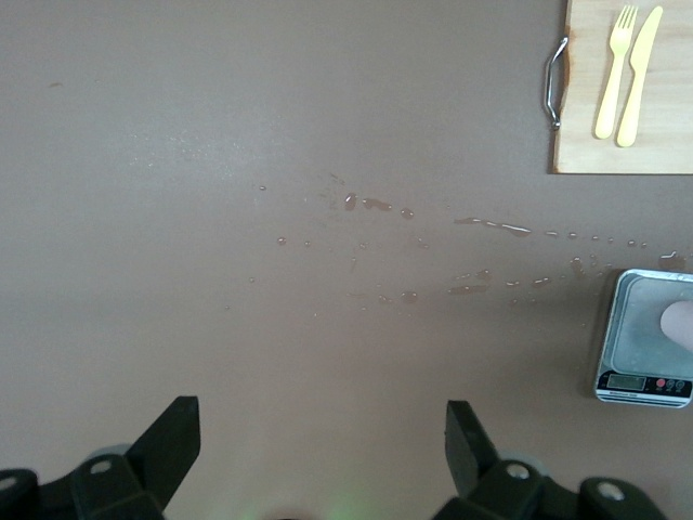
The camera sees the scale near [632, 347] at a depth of 59.0 centimeters.
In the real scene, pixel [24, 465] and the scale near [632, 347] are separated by 96.7 centimeters, point to point.
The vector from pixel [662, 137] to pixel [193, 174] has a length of 64.4 centimeters.
